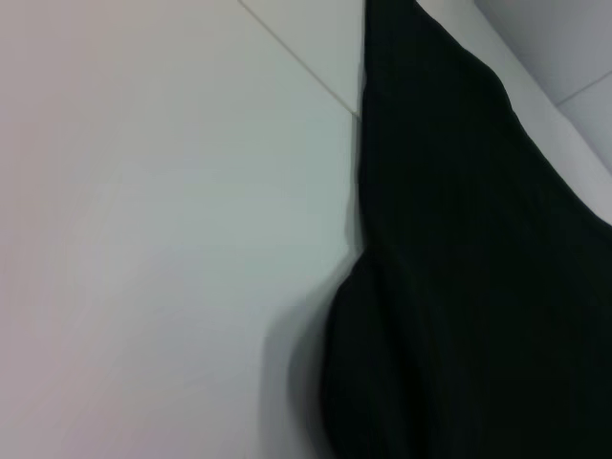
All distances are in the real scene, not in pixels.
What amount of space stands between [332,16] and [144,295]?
0.30 m

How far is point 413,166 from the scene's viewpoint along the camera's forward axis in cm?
38.5

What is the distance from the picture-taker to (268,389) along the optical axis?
7.82 inches

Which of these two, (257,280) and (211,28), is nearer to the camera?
(257,280)

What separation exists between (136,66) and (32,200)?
0.276ft

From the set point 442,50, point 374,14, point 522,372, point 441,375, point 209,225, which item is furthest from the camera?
point 442,50

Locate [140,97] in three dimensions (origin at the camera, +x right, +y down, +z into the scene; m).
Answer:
(-0.060, -0.052, 0.222)

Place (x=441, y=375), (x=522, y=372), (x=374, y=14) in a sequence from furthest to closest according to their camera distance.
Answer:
(x=374, y=14) > (x=522, y=372) > (x=441, y=375)

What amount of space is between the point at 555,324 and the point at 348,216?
230 millimetres

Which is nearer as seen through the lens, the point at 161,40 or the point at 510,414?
the point at 161,40

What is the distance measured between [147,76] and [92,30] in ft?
0.08

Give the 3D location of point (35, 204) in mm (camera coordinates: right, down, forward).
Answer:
(-75, -8, 167)

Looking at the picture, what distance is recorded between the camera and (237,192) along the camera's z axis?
0.781 ft

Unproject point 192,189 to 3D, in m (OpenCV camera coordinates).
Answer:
(-0.040, -0.016, 0.219)

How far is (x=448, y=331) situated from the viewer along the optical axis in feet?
1.01

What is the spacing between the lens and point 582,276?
550 millimetres

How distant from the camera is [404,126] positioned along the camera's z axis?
406 mm

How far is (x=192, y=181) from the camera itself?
222mm

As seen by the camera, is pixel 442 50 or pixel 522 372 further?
pixel 442 50

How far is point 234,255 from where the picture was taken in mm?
219

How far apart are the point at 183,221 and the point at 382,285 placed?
0.376 ft

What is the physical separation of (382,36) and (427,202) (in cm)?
15.8

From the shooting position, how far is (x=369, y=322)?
0.856ft
